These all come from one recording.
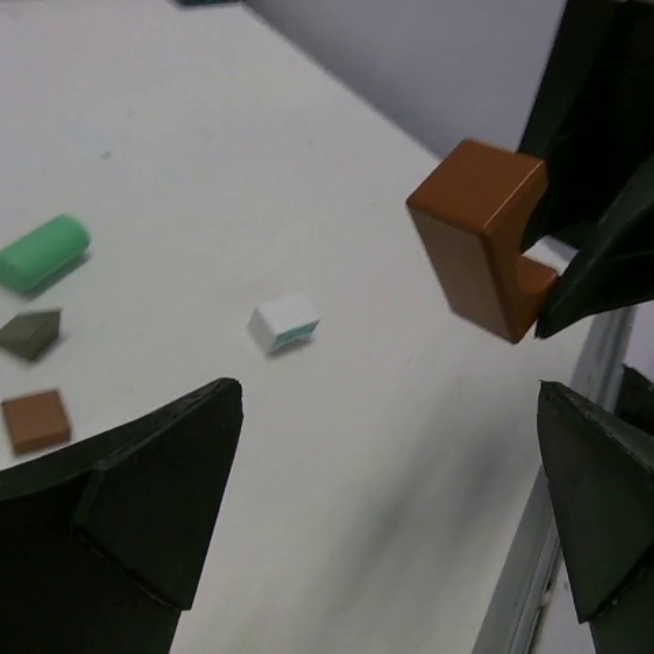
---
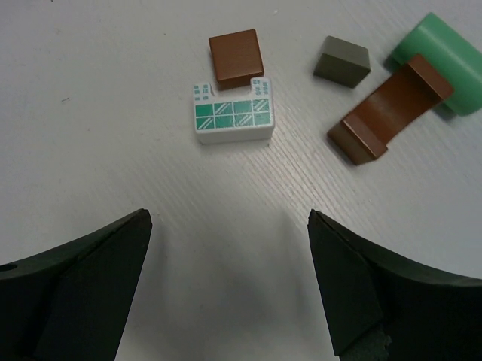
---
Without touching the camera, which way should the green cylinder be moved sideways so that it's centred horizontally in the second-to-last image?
Right.
